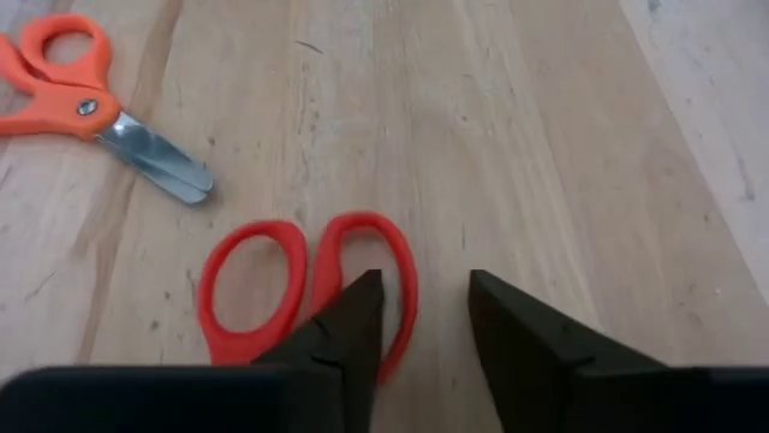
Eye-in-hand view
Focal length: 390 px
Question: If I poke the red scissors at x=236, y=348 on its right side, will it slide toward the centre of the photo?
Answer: No.

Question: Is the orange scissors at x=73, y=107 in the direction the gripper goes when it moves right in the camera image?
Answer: No.

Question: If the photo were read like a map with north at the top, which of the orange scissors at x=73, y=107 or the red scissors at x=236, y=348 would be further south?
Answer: The red scissors.

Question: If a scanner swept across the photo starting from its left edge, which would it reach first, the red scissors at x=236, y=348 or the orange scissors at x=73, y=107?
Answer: The orange scissors.

